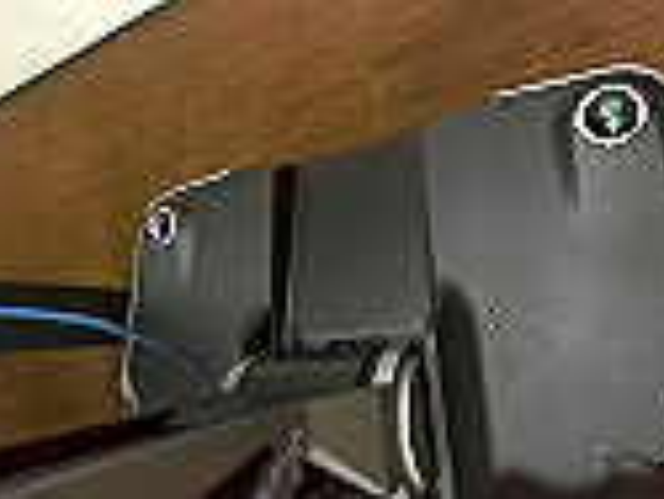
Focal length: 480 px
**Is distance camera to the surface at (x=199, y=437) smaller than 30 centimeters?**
Yes

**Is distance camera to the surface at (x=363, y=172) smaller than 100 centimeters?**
Yes

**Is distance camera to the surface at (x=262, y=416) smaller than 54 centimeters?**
Yes

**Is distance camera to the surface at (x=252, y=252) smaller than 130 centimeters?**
Yes

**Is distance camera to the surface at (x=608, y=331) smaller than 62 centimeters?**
Yes

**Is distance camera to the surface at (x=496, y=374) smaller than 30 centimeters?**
No

